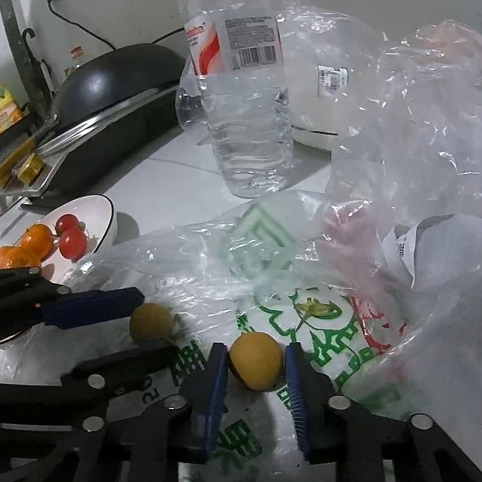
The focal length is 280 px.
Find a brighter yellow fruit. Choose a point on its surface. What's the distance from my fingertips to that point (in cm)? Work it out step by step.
Where the fingertips would meet: pixel (258, 353), depth ≈ 12.9 cm
Brighter yellow fruit: pixel (256, 361), depth ≈ 11.3 cm
Forward = object depth - fingertip depth = 11.3 - 12.9 = -1.6 cm
Right of the fingertips ≈ -0.1 cm
Down from the fingertips ≈ -0.1 cm
Distance = sqrt(forward^2 + right^2 + down^2) = sqrt((-1.6)^2 + (-0.1)^2 + (-0.1)^2) = 1.6 cm
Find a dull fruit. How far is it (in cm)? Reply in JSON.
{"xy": [150, 321], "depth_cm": 13.6}
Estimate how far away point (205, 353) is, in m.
0.142
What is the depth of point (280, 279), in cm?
15.6
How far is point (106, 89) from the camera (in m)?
0.311
